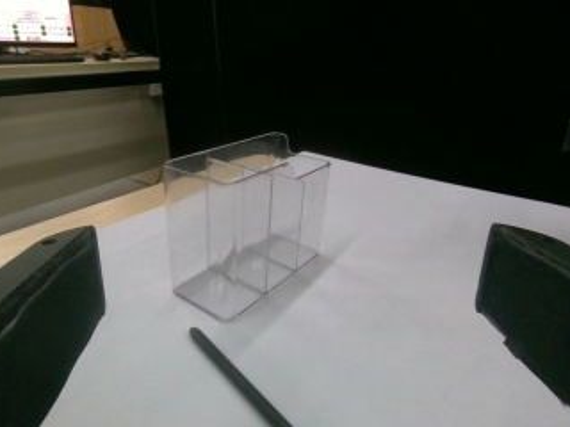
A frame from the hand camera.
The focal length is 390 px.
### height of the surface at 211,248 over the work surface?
2.0 inches

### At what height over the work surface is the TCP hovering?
4.9 inches

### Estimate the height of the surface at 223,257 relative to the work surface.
1.8 inches

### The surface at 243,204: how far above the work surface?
3.2 inches

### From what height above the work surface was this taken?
7.0 inches

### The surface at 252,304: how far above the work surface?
0.0 inches

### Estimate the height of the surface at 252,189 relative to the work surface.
3.5 inches

